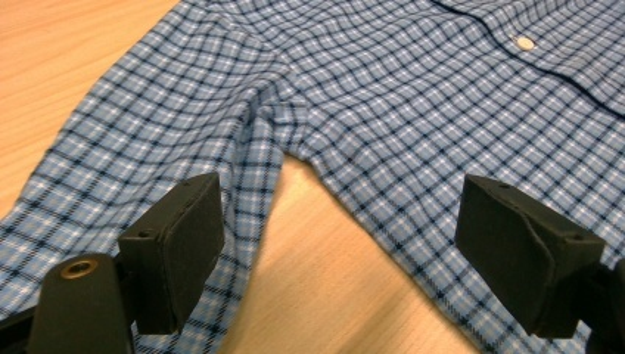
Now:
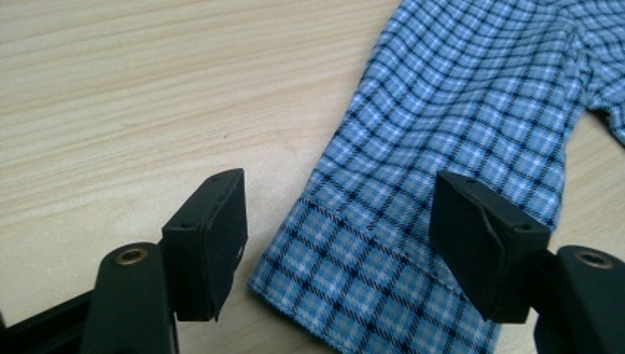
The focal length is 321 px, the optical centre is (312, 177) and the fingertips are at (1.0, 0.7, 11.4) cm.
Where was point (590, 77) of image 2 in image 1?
[295, 128]
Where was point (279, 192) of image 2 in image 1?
out of view
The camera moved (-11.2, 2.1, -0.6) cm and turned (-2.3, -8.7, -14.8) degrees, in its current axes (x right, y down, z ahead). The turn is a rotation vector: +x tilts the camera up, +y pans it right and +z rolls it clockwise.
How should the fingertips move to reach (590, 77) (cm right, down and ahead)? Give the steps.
In image 1: (295, 128)
Lens distortion: small
Without the rotation = (295, 128) rotated by (2.3, 8.7, 14.8) degrees = (358, 118)
Disparity in x = 358 - 590 = -232 px
Pixels from centre = 358 - 312 = 46 px
Depth = (focal length * move right - pixels from centre * move ahead) / disparity = (321 * (-11.2) - 46 * (-0.6)) / (-232) = (-3595.2 - (-27.6)) / (-232) = -3567.6 / (-232) = 15.4 cm
Right of the camera: about 13.5 cm
Down from the camera: about -4.8 cm
From the fingertips = (right, down, depth) - fingertips = (13.5, -4.8, 15.4) - (1.0, 0.7, 11.4) = (12.5, -5.5, 4.0) cm
Would closing now pinch that exact spot? no
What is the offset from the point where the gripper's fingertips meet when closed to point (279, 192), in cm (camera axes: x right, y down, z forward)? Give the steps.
In image 1: out of view, so can't triangulate
Estimated depth: about 12.3 cm
Right of the camera = (x - centre x) * depth / focal length = (279 - 312) * 12.3 / 321 = -1.3 cm
Down from the camera = (y - centre y) * depth / focal length = (192 - 177) * 12.3 / 321 = 0.6 cm
From the fingertips = (right, down, depth) - fingertips = (-1.3, 0.6, 12.3) - (1.0, 0.7, 11.4) = (-2.3, -0.1, 0.9) cm
Would closing now pinch that exact spot? maybe
